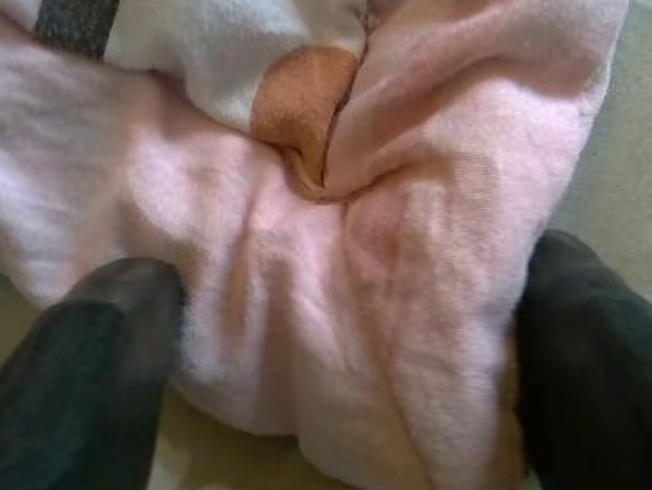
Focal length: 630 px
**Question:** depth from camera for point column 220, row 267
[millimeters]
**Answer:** About 93 mm from the camera.

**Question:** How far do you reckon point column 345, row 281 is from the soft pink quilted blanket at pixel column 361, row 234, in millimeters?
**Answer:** roughly 7 mm

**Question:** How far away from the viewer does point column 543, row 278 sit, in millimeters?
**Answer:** That's 89 mm.

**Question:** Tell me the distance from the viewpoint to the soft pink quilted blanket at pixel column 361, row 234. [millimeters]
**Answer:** It's 88 mm away.

